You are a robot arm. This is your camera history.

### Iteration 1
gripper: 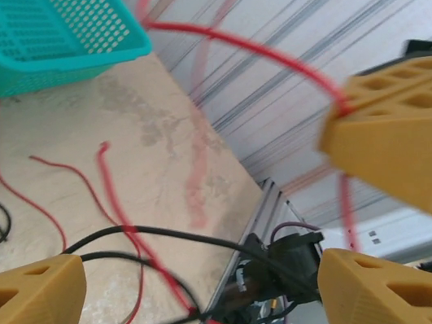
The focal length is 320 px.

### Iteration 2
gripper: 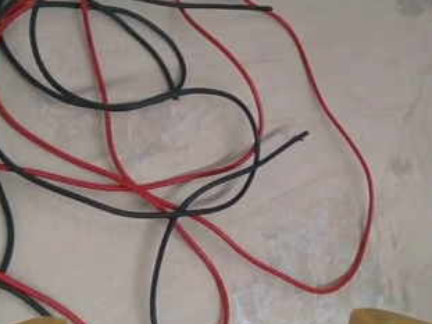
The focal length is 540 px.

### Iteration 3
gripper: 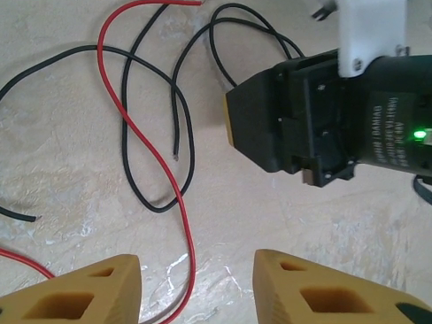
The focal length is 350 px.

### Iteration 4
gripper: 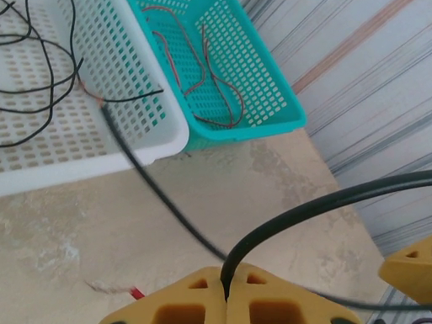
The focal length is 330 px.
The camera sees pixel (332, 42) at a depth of 741 millimetres.
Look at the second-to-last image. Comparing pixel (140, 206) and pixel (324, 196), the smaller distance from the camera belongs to pixel (140, 206).
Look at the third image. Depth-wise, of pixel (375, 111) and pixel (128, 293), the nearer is pixel (128, 293).
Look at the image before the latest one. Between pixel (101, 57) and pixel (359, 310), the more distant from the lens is pixel (101, 57).
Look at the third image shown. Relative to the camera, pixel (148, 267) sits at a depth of 229 millimetres.
